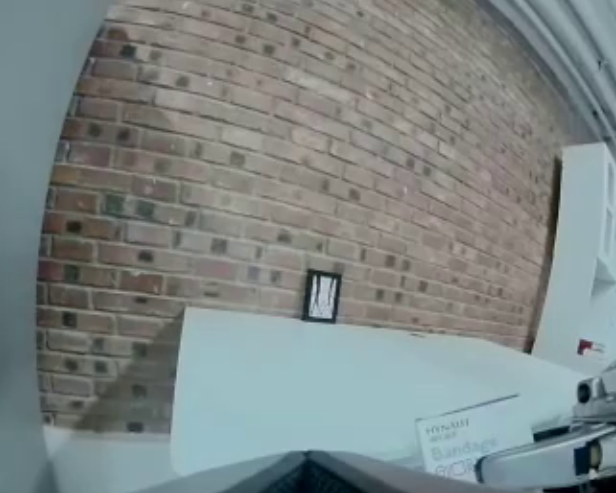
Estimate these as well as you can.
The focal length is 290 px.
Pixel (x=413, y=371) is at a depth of 51.9 cm.
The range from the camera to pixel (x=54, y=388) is 55.1 cm.
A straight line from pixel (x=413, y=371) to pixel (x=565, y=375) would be 66.1 cm long.
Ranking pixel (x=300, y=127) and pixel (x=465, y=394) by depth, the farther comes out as pixel (x=300, y=127).
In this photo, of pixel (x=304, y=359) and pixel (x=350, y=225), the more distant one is pixel (x=350, y=225).
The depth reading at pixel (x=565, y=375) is 69.4 cm.
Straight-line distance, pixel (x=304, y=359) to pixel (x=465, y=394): 29.1 cm.
